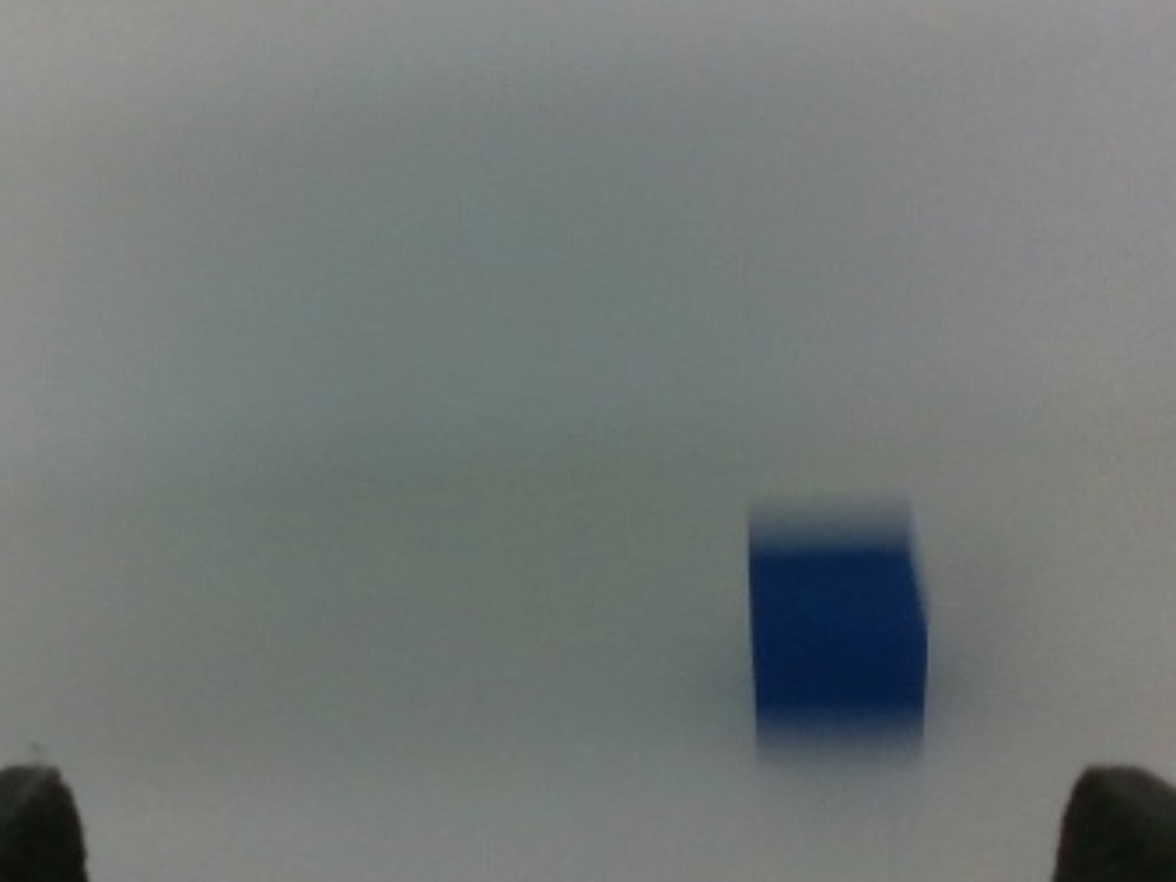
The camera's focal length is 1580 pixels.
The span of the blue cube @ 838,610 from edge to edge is 0.047 metres.
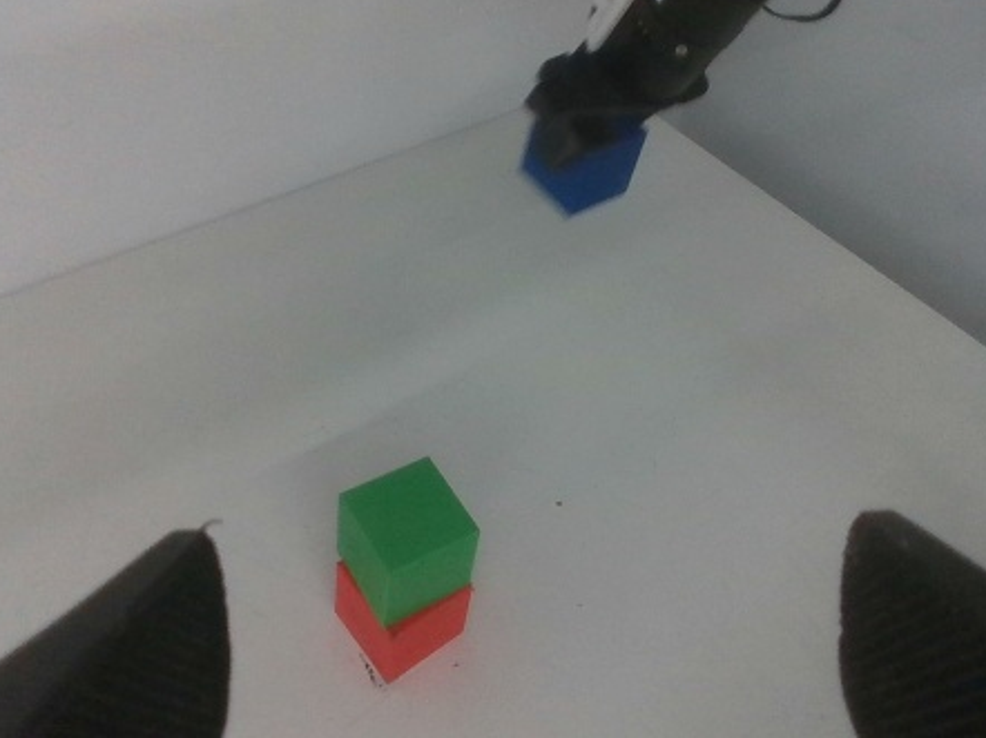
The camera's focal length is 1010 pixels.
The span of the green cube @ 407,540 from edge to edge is 0.065 metres.
